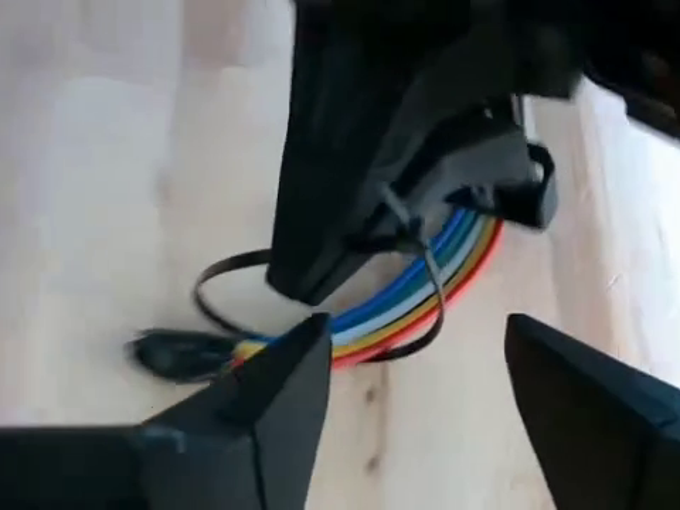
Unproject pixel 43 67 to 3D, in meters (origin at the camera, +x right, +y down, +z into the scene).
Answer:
(-0.128, -0.081, 0.210)

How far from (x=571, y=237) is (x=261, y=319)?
0.156 meters

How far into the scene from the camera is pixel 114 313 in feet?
0.623

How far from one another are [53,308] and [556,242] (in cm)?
22.3

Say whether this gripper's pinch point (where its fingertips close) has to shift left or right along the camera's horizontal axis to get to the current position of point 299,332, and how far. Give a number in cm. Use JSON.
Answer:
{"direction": "left", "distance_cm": 2.8}

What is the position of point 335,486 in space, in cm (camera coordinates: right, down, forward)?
(-0.2, 9.3, 18.4)

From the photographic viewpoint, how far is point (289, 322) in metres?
0.198

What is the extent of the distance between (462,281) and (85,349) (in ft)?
0.516

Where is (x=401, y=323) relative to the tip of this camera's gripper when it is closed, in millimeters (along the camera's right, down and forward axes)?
(7, 11, 90)

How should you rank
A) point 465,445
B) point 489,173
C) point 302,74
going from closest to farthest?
point 302,74
point 489,173
point 465,445

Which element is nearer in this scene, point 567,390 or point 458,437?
point 567,390

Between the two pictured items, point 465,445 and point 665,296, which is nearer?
point 465,445

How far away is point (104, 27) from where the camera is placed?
21.8 cm

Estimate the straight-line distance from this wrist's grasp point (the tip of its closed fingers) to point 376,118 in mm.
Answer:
69

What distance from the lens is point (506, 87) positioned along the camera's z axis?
147 millimetres

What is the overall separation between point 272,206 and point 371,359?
3.15 inches

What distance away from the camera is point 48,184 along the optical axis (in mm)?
198

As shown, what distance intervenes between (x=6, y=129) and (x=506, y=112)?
0.659ft

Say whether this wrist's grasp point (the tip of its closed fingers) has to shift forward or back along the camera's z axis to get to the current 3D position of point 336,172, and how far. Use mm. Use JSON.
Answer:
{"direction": "forward", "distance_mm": 41}

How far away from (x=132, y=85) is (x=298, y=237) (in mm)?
118

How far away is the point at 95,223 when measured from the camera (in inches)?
7.76

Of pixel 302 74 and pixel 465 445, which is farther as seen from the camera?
pixel 465 445

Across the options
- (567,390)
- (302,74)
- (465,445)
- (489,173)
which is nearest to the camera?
(567,390)

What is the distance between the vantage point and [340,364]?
0.192 meters

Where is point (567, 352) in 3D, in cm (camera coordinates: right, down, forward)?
(4.1, 1.7, 7.9)

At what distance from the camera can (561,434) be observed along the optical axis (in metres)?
0.077

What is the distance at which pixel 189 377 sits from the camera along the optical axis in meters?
0.186
